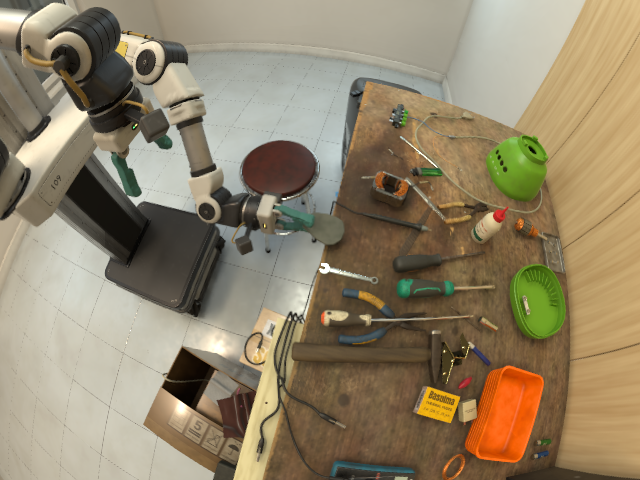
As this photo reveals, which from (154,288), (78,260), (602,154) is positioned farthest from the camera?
(78,260)

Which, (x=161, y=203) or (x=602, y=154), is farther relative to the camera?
(x=161, y=203)

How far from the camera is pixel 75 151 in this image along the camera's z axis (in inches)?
15.27

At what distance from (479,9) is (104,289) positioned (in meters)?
2.958

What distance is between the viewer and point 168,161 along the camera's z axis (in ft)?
4.972

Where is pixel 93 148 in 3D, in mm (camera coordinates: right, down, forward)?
(-504, -204, 438)

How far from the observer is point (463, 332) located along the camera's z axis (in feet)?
1.480

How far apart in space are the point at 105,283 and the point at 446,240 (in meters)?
1.561

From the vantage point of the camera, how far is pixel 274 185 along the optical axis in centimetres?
88.9

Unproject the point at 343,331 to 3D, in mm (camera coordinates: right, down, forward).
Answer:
(40, 157, 450)

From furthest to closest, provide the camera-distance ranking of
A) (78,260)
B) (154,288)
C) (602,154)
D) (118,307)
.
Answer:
(78,260) → (118,307) → (154,288) → (602,154)

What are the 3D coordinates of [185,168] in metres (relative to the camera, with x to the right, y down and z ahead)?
(-0.819, -0.435, 1.489)

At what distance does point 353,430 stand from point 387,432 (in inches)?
2.32

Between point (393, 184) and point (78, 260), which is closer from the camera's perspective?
point (393, 184)

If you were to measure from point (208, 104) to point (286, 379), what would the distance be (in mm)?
2014

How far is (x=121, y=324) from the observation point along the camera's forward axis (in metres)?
1.058

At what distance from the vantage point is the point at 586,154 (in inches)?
18.31

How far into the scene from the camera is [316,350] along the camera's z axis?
41.5 cm

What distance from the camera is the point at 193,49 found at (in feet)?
7.276

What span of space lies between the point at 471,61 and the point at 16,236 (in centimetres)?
356.2

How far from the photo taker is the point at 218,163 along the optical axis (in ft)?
4.949

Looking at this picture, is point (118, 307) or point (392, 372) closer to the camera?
point (392, 372)

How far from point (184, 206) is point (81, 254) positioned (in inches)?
29.90
